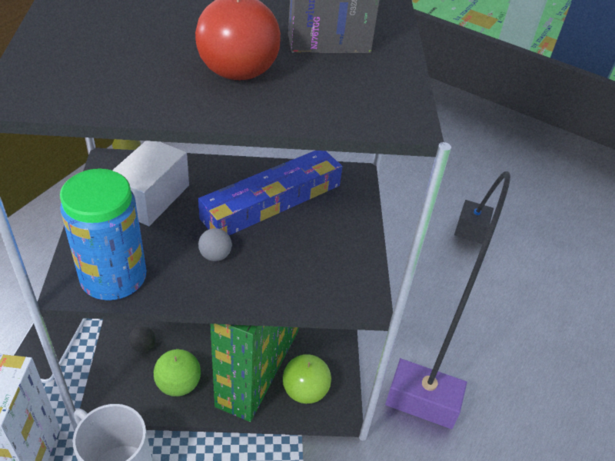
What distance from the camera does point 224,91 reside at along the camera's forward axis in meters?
0.61

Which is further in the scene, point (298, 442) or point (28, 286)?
point (298, 442)

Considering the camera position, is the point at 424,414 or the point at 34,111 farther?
the point at 424,414

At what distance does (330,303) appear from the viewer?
786 millimetres

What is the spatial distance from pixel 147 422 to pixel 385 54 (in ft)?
1.99

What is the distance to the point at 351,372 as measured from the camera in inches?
40.55

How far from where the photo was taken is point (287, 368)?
967 millimetres

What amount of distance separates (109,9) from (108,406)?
48.2 cm

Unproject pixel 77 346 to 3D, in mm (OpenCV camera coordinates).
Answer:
(-358, 181, 1040)

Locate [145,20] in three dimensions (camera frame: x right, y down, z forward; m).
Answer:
(-0.167, -0.217, 0.691)

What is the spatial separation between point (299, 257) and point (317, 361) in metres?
0.21

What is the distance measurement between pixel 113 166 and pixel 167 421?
1.207 ft

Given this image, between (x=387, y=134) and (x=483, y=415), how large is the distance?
59.2 centimetres

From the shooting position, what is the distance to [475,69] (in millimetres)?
1565

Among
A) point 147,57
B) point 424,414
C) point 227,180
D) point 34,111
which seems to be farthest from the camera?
point 424,414

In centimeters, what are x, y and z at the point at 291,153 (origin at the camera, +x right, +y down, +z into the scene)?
(-3.3, -16.2, 140.5)

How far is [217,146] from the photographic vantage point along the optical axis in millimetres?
1403

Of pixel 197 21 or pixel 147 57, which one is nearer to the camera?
pixel 147 57

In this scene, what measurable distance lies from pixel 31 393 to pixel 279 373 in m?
0.35

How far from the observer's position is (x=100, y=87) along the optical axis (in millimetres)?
604

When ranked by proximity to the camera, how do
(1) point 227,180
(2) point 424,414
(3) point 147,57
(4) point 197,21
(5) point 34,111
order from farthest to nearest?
1. (2) point 424,414
2. (1) point 227,180
3. (4) point 197,21
4. (3) point 147,57
5. (5) point 34,111

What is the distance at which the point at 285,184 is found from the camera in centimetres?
86.9

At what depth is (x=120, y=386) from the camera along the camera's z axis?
3.231ft
